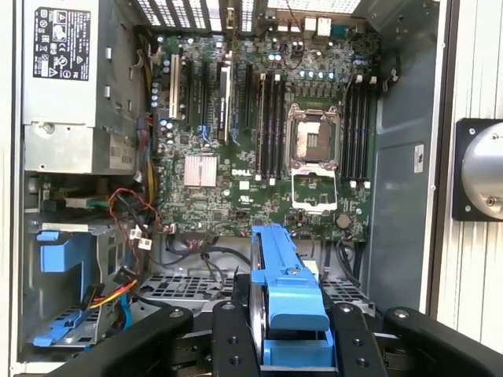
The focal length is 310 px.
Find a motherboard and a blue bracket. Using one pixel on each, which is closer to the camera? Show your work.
Motherboard: at (257, 145), depth ≈ 44.6 cm
Blue bracket: at (64, 250), depth ≈ 30.9 cm
Depths: 30.9 < 44.6
Closer to the camera: blue bracket
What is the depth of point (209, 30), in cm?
43.2
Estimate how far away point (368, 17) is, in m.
0.391
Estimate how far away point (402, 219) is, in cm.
36.9
